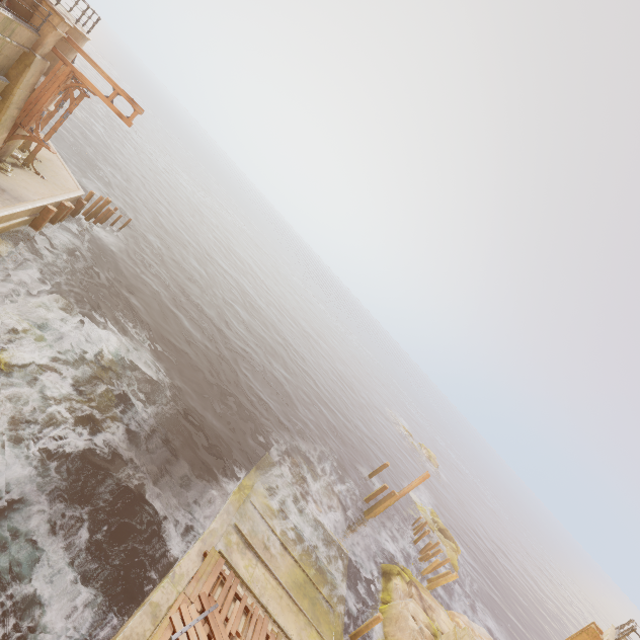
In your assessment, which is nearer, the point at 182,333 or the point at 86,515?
the point at 86,515

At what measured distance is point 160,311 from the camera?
22.2 meters

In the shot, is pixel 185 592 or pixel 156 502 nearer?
pixel 185 592

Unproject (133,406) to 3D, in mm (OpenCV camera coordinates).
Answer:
(-8098, 3754, 14062)

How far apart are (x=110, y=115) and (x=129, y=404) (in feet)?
208

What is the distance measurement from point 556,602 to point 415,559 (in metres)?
60.2

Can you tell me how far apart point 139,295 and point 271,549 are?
1702cm

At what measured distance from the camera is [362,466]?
102 feet

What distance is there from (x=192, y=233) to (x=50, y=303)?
31.4 m

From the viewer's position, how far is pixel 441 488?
167 feet

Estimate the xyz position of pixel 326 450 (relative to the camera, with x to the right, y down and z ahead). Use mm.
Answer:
(549, 11005, 27387)

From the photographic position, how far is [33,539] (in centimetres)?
841

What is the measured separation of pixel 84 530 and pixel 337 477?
62.3 ft

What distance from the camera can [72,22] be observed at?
13258 millimetres

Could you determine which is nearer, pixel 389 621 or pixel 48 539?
pixel 48 539

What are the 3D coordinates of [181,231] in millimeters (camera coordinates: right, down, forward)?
(-16966, -10861, 39801)

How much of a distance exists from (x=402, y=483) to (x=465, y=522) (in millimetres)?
19446

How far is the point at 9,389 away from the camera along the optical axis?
10254 mm

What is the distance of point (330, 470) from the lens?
82.9ft

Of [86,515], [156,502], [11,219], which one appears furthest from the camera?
[11,219]

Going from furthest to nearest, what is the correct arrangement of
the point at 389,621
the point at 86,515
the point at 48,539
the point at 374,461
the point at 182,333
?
the point at 374,461 > the point at 182,333 > the point at 389,621 > the point at 86,515 > the point at 48,539

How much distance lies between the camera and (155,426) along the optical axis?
14.4 meters

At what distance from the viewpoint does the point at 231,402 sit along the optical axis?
2103cm
